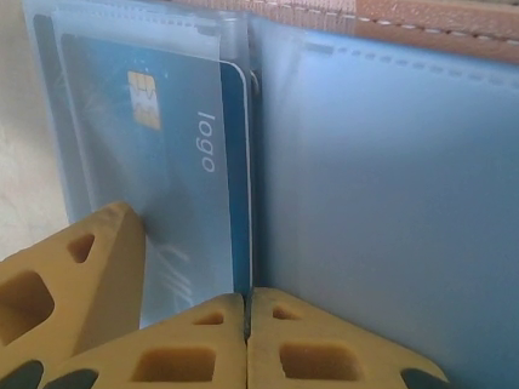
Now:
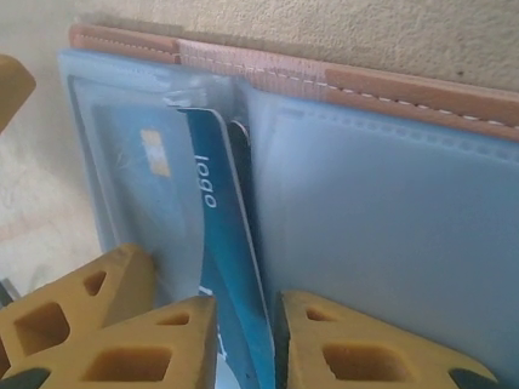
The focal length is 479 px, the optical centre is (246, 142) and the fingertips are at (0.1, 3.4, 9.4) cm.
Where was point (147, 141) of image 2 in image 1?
[135, 85]
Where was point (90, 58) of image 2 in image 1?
out of view
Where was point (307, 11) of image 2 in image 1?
out of view
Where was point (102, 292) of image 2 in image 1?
[91, 259]
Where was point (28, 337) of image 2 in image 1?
[1, 314]
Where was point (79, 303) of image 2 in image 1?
[63, 272]
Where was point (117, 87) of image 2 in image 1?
[95, 27]
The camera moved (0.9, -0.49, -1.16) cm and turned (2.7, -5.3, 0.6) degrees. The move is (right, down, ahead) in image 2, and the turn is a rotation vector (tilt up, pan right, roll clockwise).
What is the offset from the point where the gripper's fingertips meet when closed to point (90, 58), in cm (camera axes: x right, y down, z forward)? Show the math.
In image 1: out of view, so can't triangulate
Depth by eye ≈ 12.8 cm
Right of the camera = (x - centre x) · depth / focal length = (90 - 246) · 12.8 / 479 = -4.2 cm
Down from the camera = (y - centre y) · depth / focal length = (58 - 142) · 12.8 / 479 = -2.2 cm
From the fingertips = (right, down, depth) - fingertips = (-4.2, -2.2, 12.8) - (0.1, 3.4, 9.4) = (-4.3, -5.6, 3.4) cm
Would the fingertips close on that exact spot? no
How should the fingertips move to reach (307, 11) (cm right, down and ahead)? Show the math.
In image 1: out of view, so can't triangulate
Depth by eye ≈ 7.8 cm
Right of the camera = (x - centre x) · depth / focal length = (307 - 246) · 7.8 / 479 = 1.0 cm
Down from the camera = (y - centre y) · depth / focal length = (11 - 142) · 7.8 / 479 = -2.1 cm
From the fingertips = (right, down, depth) - fingertips = (1.0, -2.1, 7.8) - (0.1, 3.4, 9.4) = (0.9, -5.5, -1.6) cm
Would the fingertips close on that exact spot? no
